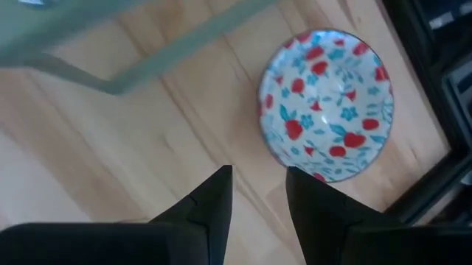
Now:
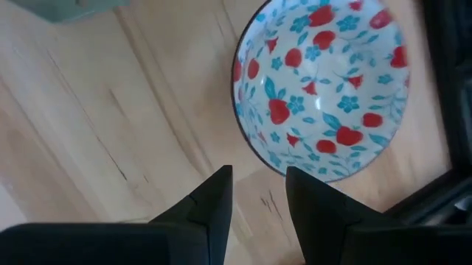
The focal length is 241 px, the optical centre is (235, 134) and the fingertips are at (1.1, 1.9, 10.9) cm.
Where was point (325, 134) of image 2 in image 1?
[334, 141]
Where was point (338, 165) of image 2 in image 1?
[350, 164]
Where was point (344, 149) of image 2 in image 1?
[352, 151]
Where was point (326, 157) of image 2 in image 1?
[339, 160]
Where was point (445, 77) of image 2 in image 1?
[425, 76]
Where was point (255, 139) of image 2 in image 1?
[281, 156]
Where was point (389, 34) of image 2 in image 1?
[369, 58]
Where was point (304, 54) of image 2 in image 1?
[306, 81]
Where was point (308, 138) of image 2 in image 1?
[321, 147]
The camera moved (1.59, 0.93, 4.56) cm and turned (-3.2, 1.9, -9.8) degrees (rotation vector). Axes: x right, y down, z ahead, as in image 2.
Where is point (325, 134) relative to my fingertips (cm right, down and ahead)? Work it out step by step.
Same point in image 1: (334, 141)
Lens distortion: small
With the camera's turn undone = (334, 141) rotated by (3.2, -1.9, 9.8) degrees = (323, 143)
Disparity in y = 143 - 134 = 9 px, too small to triangulate
Estimated depth ≈ 18.7 cm
Right of the camera = (x - centre x) × depth / focal length = (325 - 235) × 18.7 / 241 = 7.0 cm
Down from the camera = (y - centre y) × depth / focal length = (134 - 134) × 18.7 / 241 = 0.0 cm
From the fingertips = (right, down, depth) - fingertips = (7.0, 0.0, 18.7) - (1.1, 1.9, 10.9) = (5.9, -1.9, 7.8) cm
Between the fingers? no
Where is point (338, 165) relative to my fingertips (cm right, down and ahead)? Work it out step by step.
Same point in image 1: (350, 164)
Lens distortion: small
With the camera's turn undone = (350, 164) rotated by (3.2, -1.9, 9.8) degrees = (334, 168)
Disparity in x = 334 - 338 = -4 px, too small to triangulate
Estimated depth ≈ 16.3 cm
Right of the camera = (x - centre x) × depth / focal length = (338 - 235) × 16.3 / 241 = 7.0 cm
Down from the camera = (y - centre y) × depth / focal length = (165 - 134) × 16.3 / 241 = 2.1 cm
From the fingertips = (right, down, depth) - fingertips = (7.0, 2.1, 16.3) - (1.1, 1.9, 10.9) = (5.9, 0.2, 5.4) cm
Between the fingers? no
